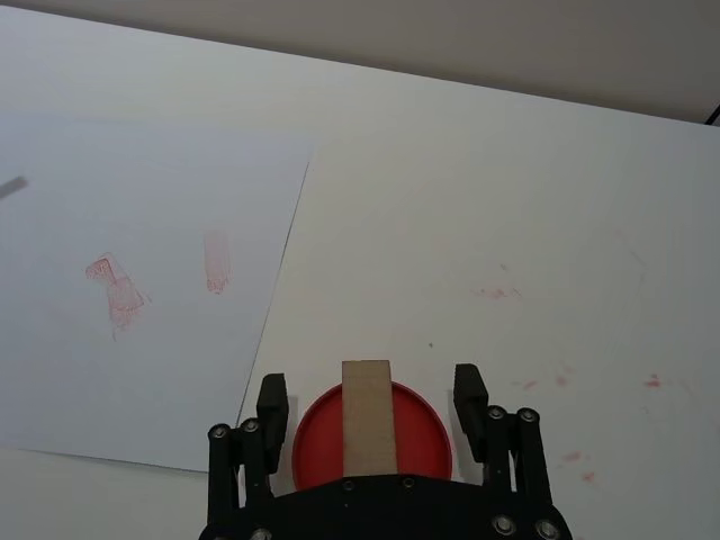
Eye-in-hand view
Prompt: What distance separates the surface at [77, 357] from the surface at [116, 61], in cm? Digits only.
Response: 22.2

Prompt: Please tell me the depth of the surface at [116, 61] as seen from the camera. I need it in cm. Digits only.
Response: 31.3

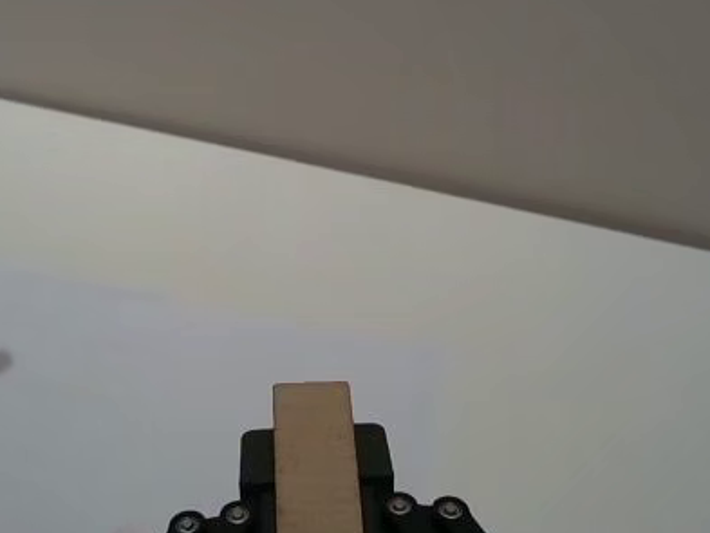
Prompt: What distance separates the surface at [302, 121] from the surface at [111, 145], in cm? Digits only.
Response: 10.4

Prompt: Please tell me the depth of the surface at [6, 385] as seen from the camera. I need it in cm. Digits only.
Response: 26.1

